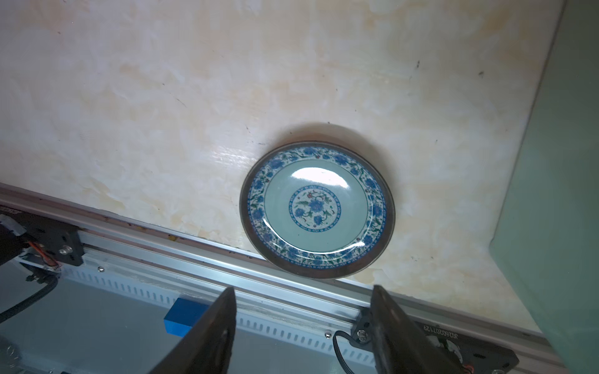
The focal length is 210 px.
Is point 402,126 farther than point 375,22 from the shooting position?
Yes

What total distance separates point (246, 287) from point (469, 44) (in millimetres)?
330

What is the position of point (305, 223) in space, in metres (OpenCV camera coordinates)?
(0.006, 0.043, 0.231)

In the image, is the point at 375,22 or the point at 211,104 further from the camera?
the point at 211,104

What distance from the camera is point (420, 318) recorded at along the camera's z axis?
263 millimetres

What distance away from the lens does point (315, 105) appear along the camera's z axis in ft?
0.599

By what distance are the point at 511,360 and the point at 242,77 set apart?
1.401 ft

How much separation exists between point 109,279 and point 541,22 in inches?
22.03

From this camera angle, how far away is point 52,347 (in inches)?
18.55

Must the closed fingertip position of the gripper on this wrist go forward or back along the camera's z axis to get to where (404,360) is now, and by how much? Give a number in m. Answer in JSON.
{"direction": "back", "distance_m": 0.026}

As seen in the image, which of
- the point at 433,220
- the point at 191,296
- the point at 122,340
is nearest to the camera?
the point at 433,220

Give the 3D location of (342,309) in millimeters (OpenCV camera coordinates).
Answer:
(56, 158, 278)

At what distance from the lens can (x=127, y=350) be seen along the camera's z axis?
0.422 metres

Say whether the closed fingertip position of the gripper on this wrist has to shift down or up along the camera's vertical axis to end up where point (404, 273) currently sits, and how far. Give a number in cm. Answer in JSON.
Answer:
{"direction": "down", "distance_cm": 4.8}

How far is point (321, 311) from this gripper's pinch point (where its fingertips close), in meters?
0.225

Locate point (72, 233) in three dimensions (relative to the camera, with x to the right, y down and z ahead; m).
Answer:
(-0.316, 0.068, 0.290)

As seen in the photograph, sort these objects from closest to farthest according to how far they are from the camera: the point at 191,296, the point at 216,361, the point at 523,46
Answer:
the point at 216,361, the point at 523,46, the point at 191,296

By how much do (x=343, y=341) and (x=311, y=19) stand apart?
362mm

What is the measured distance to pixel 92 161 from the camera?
24.3 centimetres

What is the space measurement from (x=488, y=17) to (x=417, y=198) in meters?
0.134

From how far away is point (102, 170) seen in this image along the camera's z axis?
246mm

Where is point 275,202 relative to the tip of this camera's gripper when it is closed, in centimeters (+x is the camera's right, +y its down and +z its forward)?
(-2.7, -3.0, 13.0)

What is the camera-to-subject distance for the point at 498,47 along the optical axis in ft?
0.490

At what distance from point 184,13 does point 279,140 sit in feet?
0.396

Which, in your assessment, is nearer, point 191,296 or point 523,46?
point 523,46

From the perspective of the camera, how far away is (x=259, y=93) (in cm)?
18.5

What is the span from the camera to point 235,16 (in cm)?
16.5
